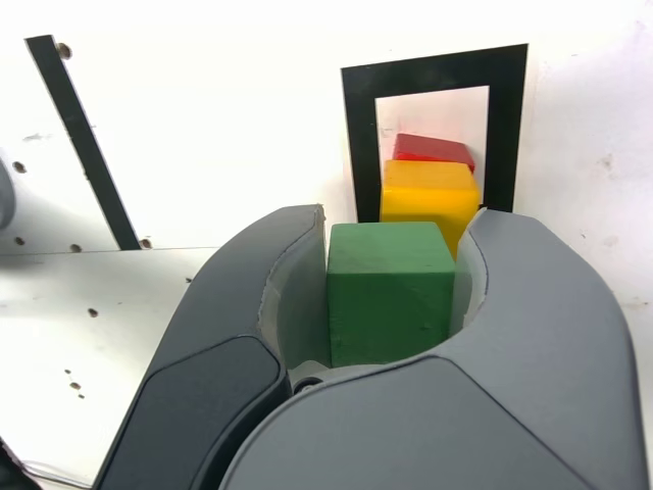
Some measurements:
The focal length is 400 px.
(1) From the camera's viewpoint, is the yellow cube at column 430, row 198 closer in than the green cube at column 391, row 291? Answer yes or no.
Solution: no
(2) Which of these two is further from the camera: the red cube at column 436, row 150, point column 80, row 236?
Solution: point column 80, row 236
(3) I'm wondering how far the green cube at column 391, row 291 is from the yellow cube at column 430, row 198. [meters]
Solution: 0.065 meters
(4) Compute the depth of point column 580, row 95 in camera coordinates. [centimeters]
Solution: 20.9 centimeters
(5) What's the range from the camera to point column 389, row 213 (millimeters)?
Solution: 173 millimeters
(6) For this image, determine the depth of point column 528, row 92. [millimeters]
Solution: 212 millimeters
